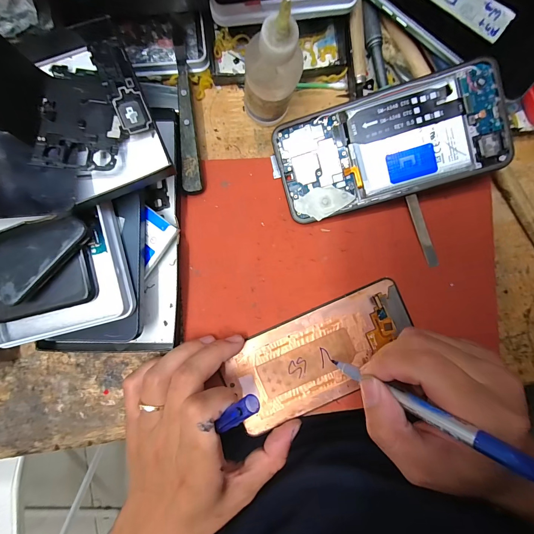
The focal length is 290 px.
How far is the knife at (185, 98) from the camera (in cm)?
22.1
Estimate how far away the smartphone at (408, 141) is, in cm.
21.3
